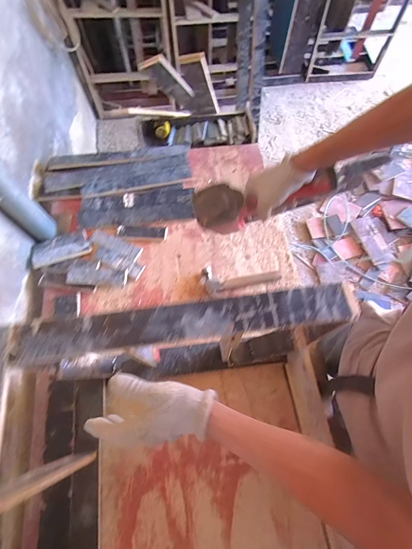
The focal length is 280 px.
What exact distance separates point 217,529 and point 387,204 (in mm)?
1870

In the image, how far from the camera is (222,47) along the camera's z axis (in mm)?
1884

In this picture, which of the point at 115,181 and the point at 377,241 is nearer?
the point at 115,181

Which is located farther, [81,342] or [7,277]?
[7,277]

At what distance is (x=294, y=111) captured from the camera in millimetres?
2068

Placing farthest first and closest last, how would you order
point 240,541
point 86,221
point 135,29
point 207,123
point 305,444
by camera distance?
point 135,29
point 207,123
point 86,221
point 240,541
point 305,444

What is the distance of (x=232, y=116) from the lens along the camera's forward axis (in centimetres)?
117.4

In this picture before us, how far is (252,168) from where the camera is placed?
1.089 meters

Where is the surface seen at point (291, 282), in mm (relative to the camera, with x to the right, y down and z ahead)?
(271, 24, 899)

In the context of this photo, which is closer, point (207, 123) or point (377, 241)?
point (207, 123)

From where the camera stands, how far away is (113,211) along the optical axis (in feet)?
3.154

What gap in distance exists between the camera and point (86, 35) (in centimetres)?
178.4

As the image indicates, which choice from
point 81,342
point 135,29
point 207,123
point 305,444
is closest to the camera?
point 305,444

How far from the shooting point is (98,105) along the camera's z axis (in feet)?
6.059

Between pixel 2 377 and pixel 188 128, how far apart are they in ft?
3.504

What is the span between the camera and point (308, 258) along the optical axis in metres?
1.650

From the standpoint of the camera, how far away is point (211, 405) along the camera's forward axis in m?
0.367

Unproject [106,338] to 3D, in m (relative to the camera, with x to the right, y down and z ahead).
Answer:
(-0.147, 0.095, 0.423)

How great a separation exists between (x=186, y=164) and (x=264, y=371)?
76.4 centimetres

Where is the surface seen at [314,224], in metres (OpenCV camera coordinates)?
(0.655, -0.303, 1.713)

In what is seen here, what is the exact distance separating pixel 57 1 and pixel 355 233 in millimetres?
1909

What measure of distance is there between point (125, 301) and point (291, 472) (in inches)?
25.38

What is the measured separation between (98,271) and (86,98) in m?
1.460
